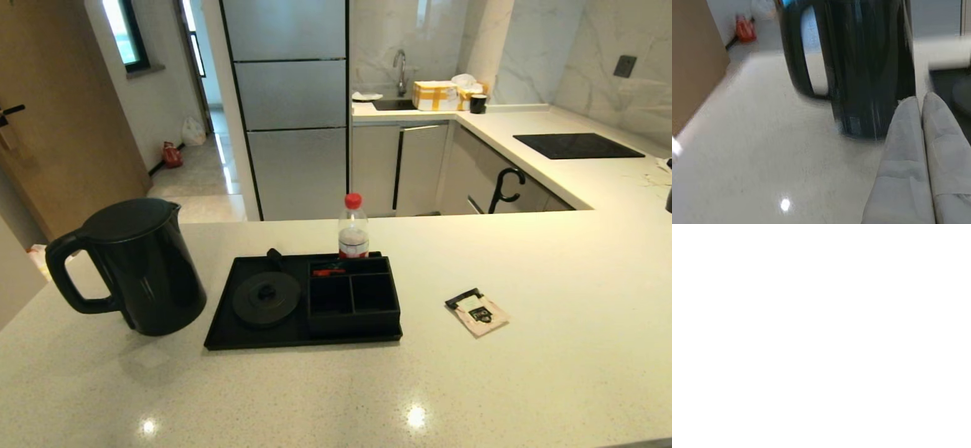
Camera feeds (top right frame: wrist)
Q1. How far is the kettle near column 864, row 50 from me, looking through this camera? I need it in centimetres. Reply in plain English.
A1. Seen from the camera, the kettle near column 864, row 50 lies at a depth of 43.2 cm.

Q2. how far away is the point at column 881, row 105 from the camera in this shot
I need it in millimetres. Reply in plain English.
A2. The range from the camera to the point at column 881, row 105 is 473 mm.

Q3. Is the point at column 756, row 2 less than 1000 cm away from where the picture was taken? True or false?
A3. true

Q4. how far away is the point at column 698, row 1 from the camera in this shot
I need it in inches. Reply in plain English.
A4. Seen from the camera, the point at column 698, row 1 lies at a depth of 116.6 in.

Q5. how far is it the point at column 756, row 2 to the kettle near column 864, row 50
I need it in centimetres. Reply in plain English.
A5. The distance from the point at column 756, row 2 to the kettle near column 864, row 50 is 446.9 cm.

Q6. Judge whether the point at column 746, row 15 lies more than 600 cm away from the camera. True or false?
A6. false

